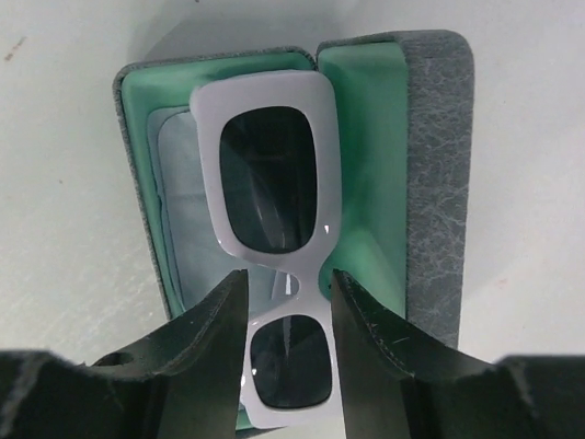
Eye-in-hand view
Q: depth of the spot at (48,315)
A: About 7.0 in.
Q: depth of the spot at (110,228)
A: About 6.8 in.
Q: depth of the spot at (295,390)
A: About 7.3 in.
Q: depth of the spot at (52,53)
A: About 5.9 in.
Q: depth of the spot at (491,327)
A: About 9.4 in.
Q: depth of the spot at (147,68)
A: About 5.8 in.
